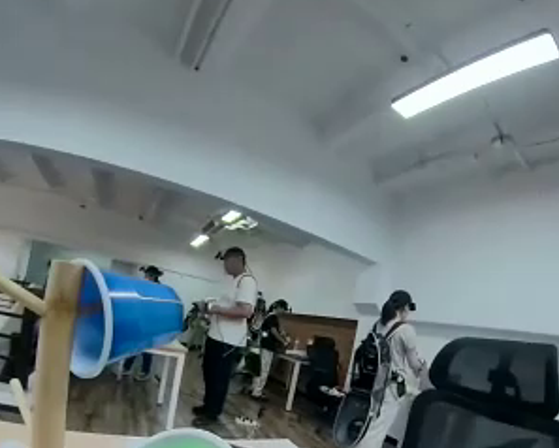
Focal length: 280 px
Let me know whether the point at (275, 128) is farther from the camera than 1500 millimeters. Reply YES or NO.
YES
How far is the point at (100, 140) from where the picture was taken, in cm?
242.9 centimeters
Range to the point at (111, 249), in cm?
458.9 centimeters
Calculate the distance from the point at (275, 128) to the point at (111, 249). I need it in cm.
343.4 centimeters
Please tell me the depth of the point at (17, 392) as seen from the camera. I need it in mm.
130 millimeters
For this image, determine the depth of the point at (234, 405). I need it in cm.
302.9 centimeters
